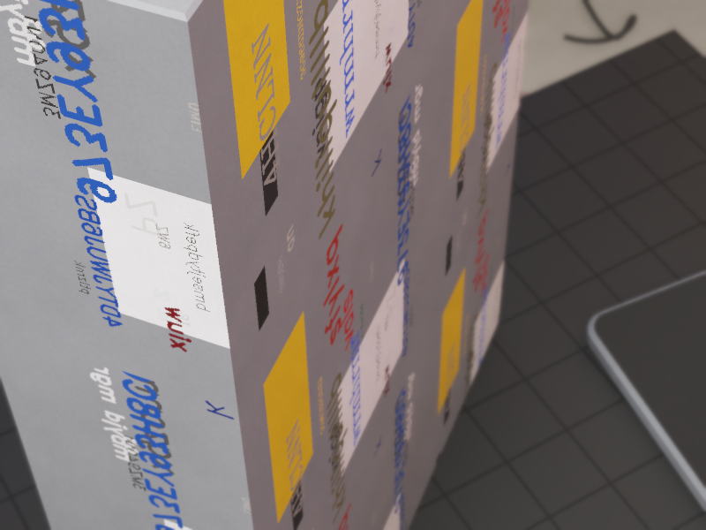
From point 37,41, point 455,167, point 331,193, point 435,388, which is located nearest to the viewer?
point 37,41

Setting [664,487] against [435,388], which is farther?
[664,487]

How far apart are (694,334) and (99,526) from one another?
28.5cm

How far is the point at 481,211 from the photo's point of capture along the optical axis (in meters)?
0.50

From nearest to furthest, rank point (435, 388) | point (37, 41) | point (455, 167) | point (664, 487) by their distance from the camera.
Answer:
point (37, 41) < point (455, 167) < point (435, 388) < point (664, 487)

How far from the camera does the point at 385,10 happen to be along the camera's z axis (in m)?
0.33

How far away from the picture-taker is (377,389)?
0.43 m

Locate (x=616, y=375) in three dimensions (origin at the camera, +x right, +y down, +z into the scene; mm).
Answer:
(99, 42, 573)

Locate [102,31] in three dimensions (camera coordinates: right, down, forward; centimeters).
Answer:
(-3.9, -3.7, 23.8)

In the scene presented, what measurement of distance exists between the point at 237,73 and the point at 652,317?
0.36 metres

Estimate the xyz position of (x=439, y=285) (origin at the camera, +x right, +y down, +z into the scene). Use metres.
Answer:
(0.027, 0.006, 0.467)

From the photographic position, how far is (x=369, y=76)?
32.9 centimetres

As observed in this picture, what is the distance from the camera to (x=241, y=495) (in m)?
0.34

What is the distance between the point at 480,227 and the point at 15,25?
0.908 ft

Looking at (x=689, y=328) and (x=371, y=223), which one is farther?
(x=689, y=328)

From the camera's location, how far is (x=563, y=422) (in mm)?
568

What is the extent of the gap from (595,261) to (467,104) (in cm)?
20.4

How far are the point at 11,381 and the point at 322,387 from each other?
7.5 cm

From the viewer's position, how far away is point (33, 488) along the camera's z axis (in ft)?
1.81

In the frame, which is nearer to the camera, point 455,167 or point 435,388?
point 455,167

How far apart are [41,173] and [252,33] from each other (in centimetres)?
4.9

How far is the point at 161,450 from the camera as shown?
0.33 m

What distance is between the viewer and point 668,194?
0.64 m
